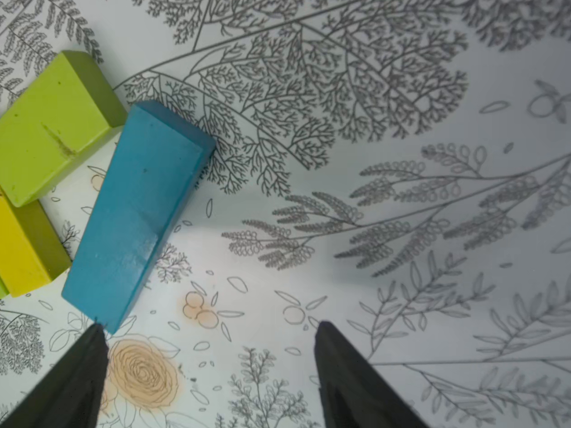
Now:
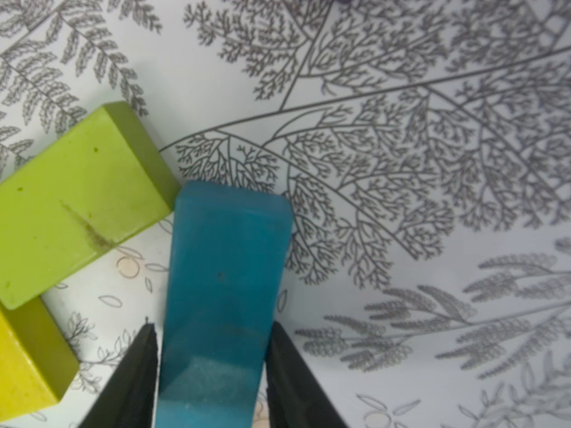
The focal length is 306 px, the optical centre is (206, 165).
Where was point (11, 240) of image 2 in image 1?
[14, 154]
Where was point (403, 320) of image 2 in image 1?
[304, 223]
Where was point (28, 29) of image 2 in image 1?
[24, 6]
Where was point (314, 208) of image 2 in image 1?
[225, 129]
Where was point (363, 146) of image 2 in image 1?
[256, 75]
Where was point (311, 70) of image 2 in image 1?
[212, 17]
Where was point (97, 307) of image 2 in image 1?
[80, 216]
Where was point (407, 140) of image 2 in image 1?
[289, 68]
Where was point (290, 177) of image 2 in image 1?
[205, 105]
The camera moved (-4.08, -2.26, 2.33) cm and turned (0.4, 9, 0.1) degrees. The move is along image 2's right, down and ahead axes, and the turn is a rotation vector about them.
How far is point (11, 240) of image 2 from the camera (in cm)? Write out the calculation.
Same point in image 1: (14, 154)
Lens distortion: small
Without the rotation = (14, 154) rotated by (-0.4, -9, -0.1) degrees = (-61, 155)
Shift in y = 155 − 240 = -85 px
Pixels from centre = 155 − 165 = -10 px
Depth = (focal length × move down − pixels from centre × move ahead) ÷ shift = (306 × (-2.26) − (-10) × 2.33) ÷ (-85) = (-691.56 − (-23.3)) ÷ (-85) = -668.26 ÷ (-85) = 7.9 cm
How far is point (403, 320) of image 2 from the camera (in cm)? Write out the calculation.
Same point in image 1: (304, 223)
Lens distortion: small, but non-square pixels can throw off triangulation
Depth ≈ 9.0 cm
